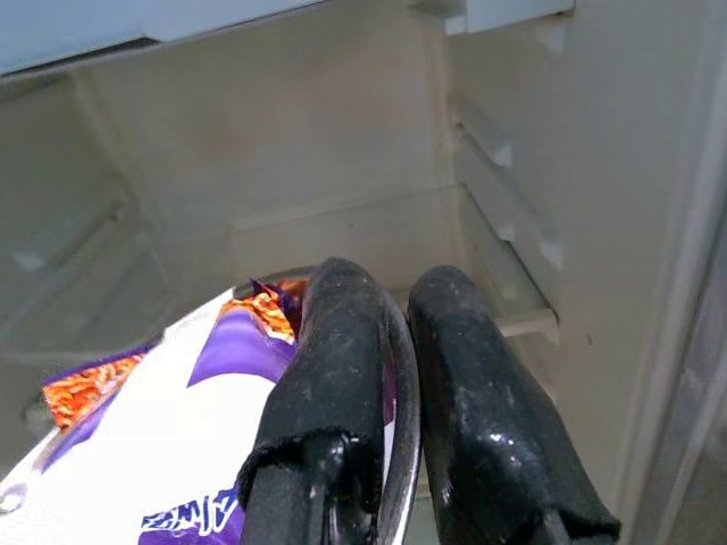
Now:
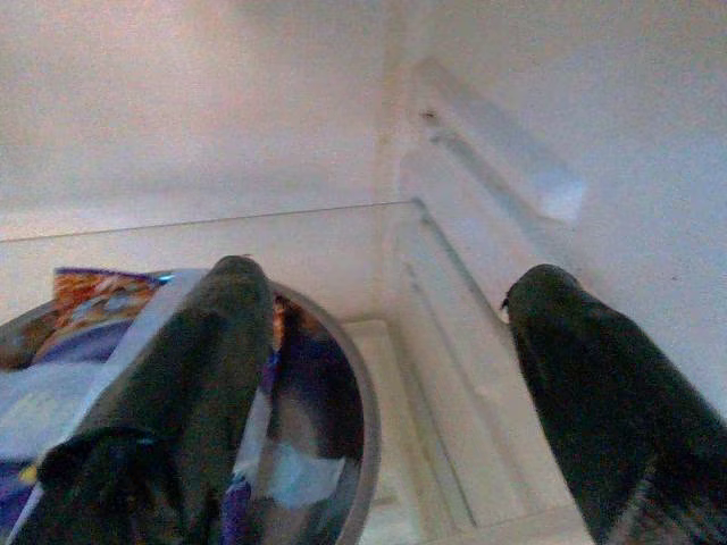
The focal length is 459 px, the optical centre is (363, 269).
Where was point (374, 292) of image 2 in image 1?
[456, 254]
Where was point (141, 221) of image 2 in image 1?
[300, 218]
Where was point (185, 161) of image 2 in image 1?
[321, 177]
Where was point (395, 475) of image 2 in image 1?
hidden
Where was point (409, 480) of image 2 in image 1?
hidden
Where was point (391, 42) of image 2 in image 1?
[430, 84]
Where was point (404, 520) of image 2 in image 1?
hidden
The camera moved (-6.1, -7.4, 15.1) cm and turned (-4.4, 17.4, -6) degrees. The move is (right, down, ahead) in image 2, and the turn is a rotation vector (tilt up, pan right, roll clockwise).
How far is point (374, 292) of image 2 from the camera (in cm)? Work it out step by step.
In image 1: (456, 254)
Lens distortion: small
With the camera's turn undone = (456, 254) rotated by (4.4, -17.4, 6) degrees = (318, 221)
Parallax in y = 221 - 292 = -71 px
Pixels from centre = 221 - 269 = -48 px
Depth = (focal length · move down - pixels from centre · move ahead) / parallax = (459 · (-7.4) - (-48) · 15.1) / (-71) = (-3396.6 - (-724.8)) / (-71) = -2671.8 / (-71) = 37.6 cm
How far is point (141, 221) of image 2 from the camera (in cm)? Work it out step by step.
In image 1: (300, 218)
Lens distortion: small
With the camera's turn undone = (300, 218) rotated by (4.4, -17.4, 6) degrees = (154, 160)
Parallax in y = 160 - 221 = -61 px
Pixels from centre = 160 - 269 = -109 px
Depth = (focal length · move down - pixels from centre · move ahead) / parallax = (459 · (-7.4) - (-109) · 15.1) / (-61) = (-3396.6 - (-1645.9)) / (-61) = -1750.7 / (-61) = 28.7 cm
